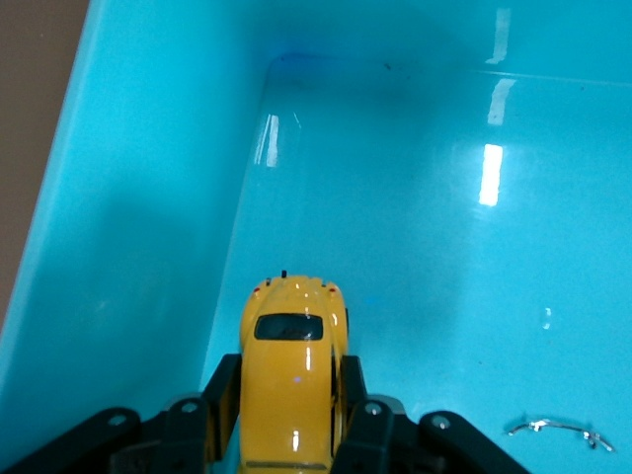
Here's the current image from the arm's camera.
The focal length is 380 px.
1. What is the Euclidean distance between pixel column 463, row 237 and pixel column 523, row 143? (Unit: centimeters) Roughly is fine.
6 cm.
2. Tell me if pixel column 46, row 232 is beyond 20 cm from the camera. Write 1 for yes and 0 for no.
0
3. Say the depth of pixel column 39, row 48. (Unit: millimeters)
226 mm.
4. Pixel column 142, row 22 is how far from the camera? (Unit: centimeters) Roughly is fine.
11 cm.
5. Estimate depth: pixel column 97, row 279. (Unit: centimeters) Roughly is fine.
11 cm.
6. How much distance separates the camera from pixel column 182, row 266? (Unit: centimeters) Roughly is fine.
16 cm.
